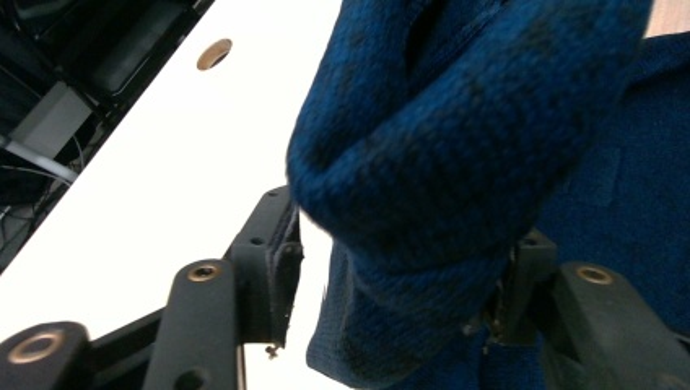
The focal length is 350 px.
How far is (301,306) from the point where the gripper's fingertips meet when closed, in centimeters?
11.5

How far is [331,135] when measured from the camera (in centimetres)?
7.1

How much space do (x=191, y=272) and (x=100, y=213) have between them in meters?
0.34

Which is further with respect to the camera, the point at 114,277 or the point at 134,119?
the point at 134,119

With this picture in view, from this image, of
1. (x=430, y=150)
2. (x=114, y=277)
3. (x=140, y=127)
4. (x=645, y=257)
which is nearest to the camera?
(x=430, y=150)

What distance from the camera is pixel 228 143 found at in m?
0.31

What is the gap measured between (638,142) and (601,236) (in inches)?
2.05

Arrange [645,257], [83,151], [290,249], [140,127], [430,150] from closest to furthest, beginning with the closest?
1. [430,150]
2. [290,249]
3. [645,257]
4. [140,127]
5. [83,151]

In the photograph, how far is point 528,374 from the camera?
5.32 inches

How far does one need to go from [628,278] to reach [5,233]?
2.35 meters

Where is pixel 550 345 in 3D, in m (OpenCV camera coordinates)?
(0.042, 0.031, 0.072)

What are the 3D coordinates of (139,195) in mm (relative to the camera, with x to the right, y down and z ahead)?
(-191, 0, 325)

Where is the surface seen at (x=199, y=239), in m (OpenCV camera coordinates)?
(-0.110, 0.034, 0.266)

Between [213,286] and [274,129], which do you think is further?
[274,129]

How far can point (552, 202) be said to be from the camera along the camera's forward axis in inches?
6.81

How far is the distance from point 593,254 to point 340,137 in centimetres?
14.5

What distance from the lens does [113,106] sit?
1.08 m

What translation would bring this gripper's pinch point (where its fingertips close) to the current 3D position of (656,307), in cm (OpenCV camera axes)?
(11.2, 3.7, 2.3)

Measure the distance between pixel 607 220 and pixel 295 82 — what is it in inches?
9.86

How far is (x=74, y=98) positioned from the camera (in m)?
1.36

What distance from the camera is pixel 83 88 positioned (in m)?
1.04

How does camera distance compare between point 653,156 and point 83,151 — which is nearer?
point 653,156

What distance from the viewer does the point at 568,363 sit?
2.56 inches

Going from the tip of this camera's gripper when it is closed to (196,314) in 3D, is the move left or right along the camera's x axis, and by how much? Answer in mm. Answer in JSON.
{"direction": "left", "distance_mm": 35}

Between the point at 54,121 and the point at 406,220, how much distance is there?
67.44 inches

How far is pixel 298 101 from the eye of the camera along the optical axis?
0.975 feet

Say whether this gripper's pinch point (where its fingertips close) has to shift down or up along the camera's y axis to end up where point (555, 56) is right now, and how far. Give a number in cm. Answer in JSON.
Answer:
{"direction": "up", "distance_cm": 3.0}
